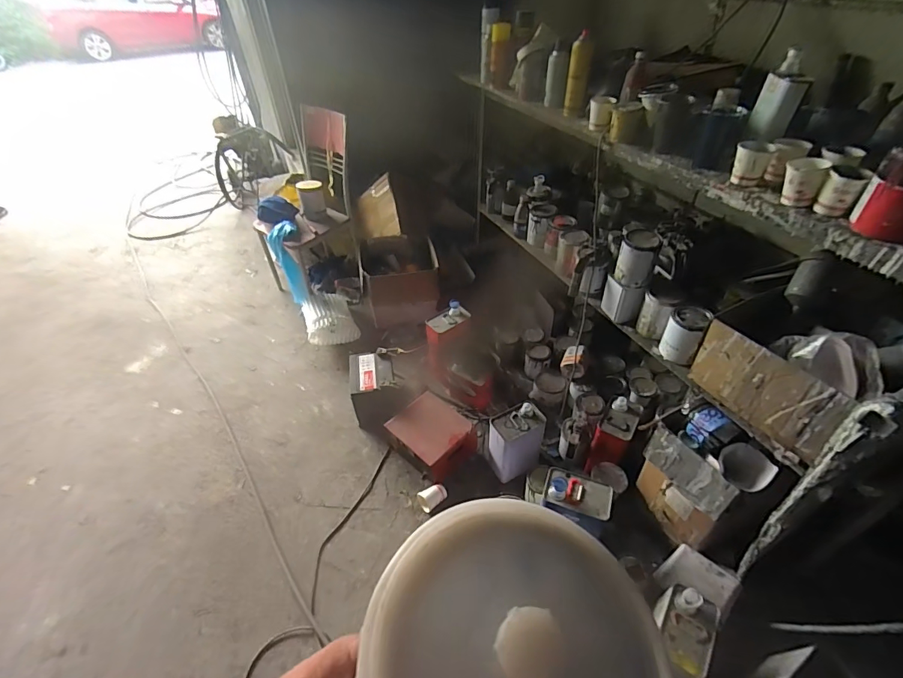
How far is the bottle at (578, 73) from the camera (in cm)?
131.4
